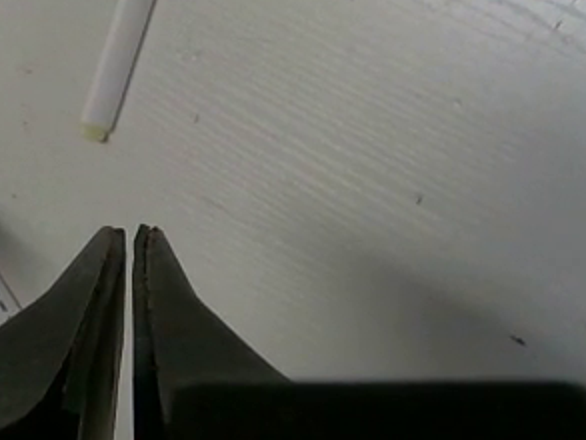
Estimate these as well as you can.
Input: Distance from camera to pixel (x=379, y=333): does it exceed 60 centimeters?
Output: no
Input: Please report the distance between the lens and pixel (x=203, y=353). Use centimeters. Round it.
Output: It's 9 centimeters away.
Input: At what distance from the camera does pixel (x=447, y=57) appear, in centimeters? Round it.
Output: Estimated at 25 centimeters.
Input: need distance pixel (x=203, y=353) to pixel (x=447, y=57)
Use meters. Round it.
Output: approx 0.18 meters
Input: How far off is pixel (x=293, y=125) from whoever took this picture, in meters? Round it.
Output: Close to 0.27 meters.
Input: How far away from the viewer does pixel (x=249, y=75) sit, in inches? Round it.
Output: About 11 inches.
